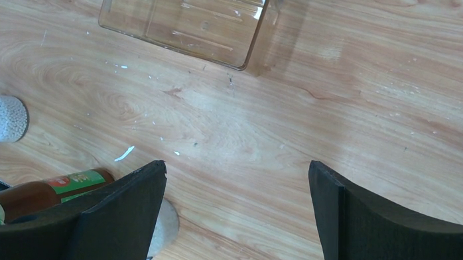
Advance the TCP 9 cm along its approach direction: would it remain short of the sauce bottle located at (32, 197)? No
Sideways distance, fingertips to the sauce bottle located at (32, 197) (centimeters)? Roughly 18.9 cm to the left.
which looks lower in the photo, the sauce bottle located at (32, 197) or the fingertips In the photo, the sauce bottle located at (32, 197) appears lower than the fingertips.
